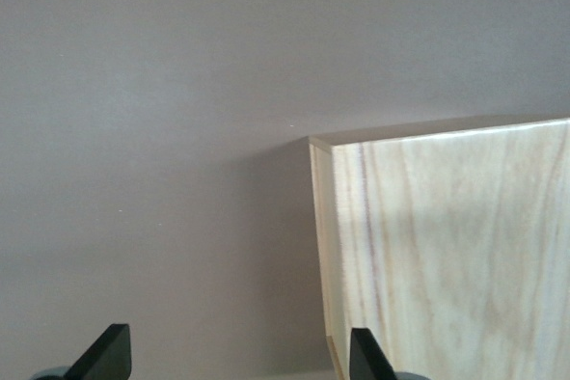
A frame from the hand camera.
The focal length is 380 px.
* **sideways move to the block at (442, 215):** 19.1 centimeters right
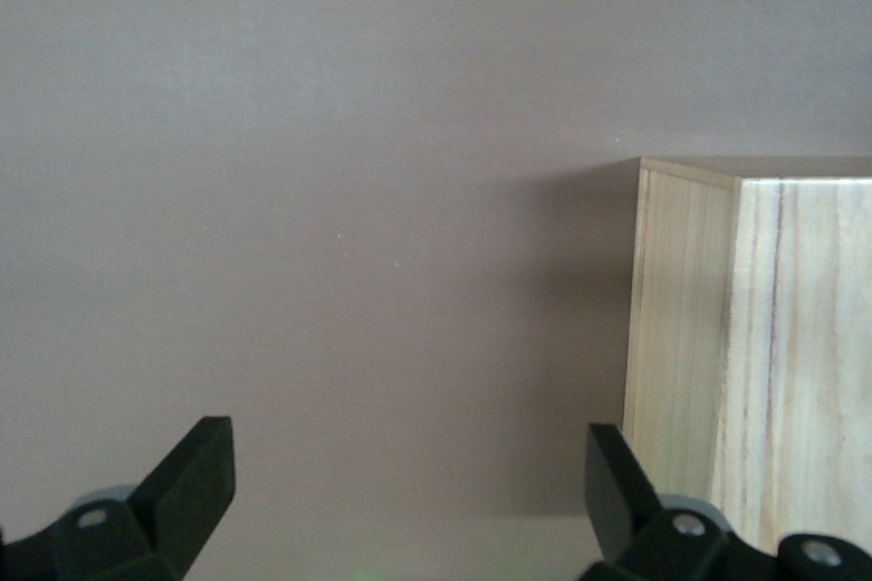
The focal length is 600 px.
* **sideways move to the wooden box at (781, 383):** 25.3 centimeters right
